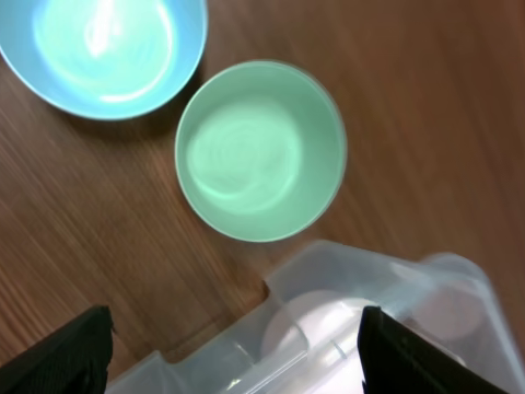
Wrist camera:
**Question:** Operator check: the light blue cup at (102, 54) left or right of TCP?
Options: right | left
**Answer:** left

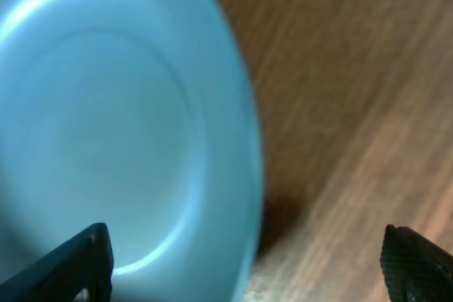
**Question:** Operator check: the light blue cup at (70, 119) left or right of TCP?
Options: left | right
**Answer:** left

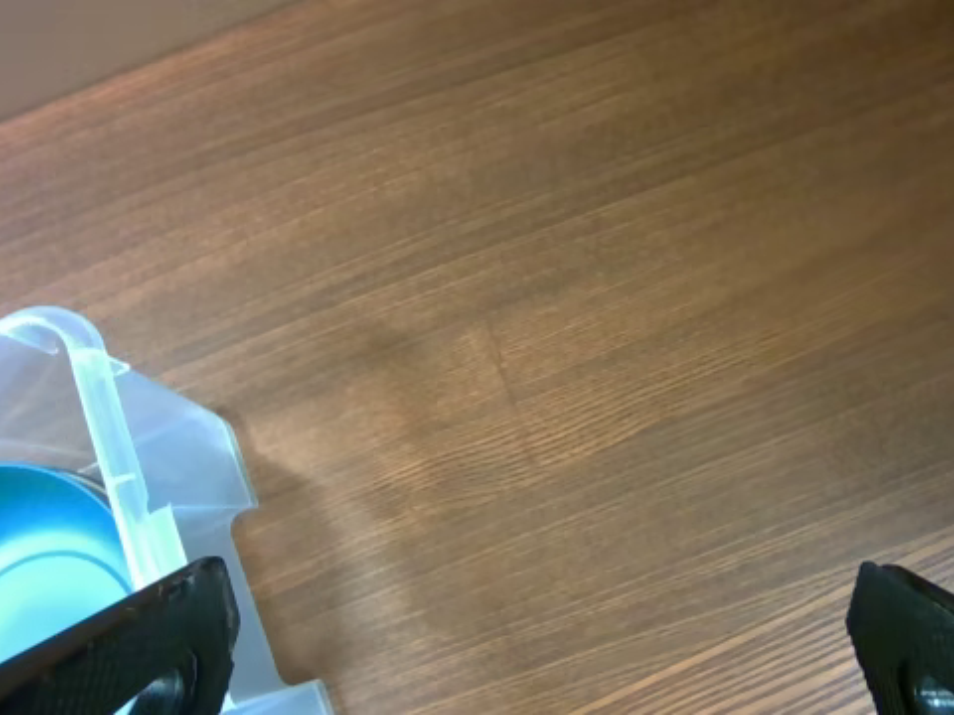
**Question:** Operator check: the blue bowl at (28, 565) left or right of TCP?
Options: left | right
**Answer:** left

